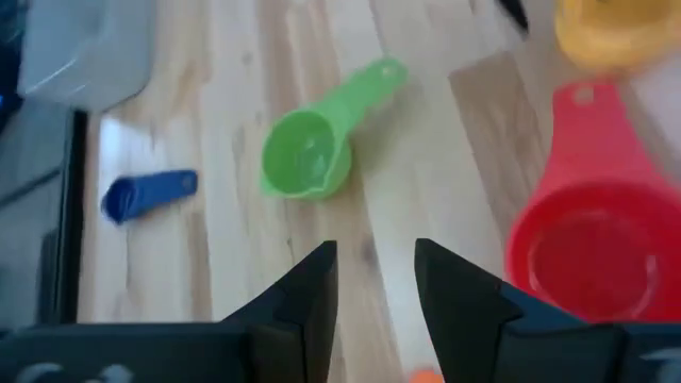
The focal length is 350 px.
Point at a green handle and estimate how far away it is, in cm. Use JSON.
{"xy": [377, 80], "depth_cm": 25.7}
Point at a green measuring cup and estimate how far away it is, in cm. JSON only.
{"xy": [305, 150], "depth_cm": 30.1}
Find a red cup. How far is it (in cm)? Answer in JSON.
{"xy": [594, 244], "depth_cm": 20.2}
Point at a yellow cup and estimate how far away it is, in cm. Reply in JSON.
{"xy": [615, 33], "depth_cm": 20.6}
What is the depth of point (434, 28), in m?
0.279
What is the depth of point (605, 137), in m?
0.173
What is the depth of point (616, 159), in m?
0.168
